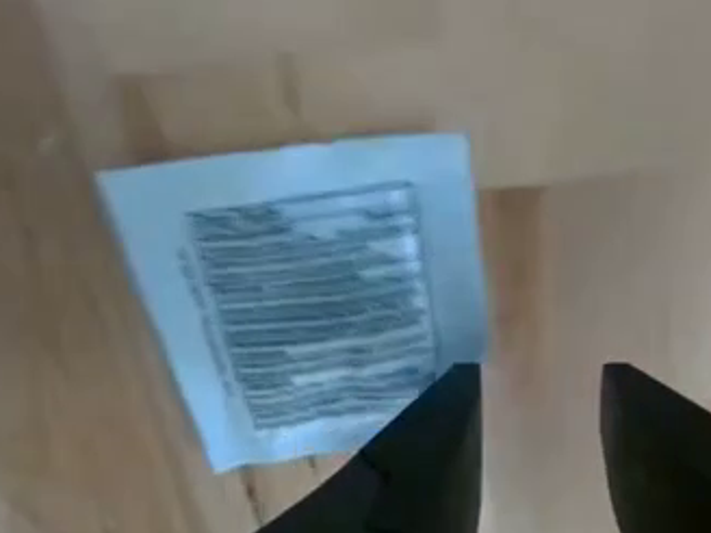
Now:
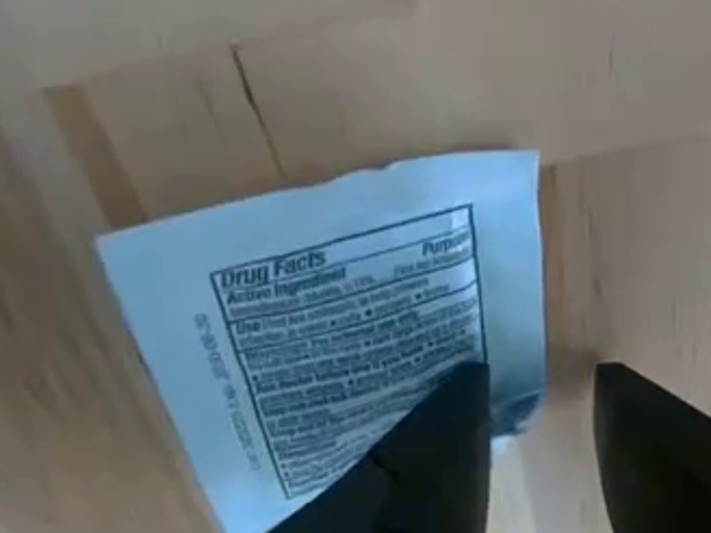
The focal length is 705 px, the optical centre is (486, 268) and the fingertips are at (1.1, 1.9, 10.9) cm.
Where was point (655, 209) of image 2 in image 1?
[614, 229]
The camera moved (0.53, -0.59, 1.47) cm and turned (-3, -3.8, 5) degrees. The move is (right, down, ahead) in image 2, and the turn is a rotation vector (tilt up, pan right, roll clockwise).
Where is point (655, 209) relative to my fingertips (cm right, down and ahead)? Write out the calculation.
Same point in image 1: (614, 229)
Lens distortion: small
Corrected for the turn = (614, 229) rotated by (3, 3.8, -5) degrees = (658, 178)
Disparity in y = 178 - 209 = -31 px
Pixels from centre = 178 - 268 = -90 px
Depth = (focal length · move down - pixels from centre · move ahead) / disparity = (705 · (-0.59) - (-90) · 1.47) / (-31) = (-415.95 - (-132.3)) / (-31) = -283.65 / (-31) = 9.1 cm
Right of the camera = (x - centre x) · depth / focal length = (655 - 486) · 9.1 / 705 = 2.2 cm
Down from the camera = (y - centre y) · depth / focal length = (209 - 268) · 9.1 / 705 = -0.8 cm
Offset = (right, down, depth) - fingertips = (2.2, -0.8, 9.1) - (1.1, 1.9, 10.9) = (1.1, -2.7, -1.8) cm
Between the fingers? no
